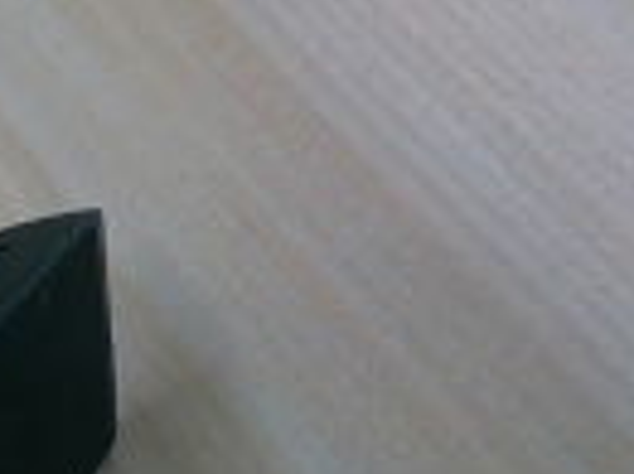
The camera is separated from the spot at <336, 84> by 12.5 centimeters.
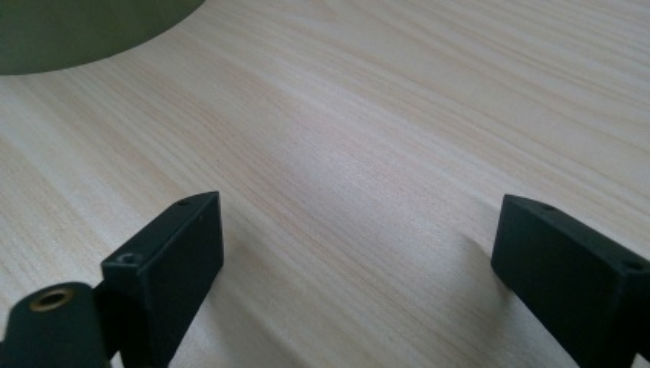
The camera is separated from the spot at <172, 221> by 7.0 centimeters.
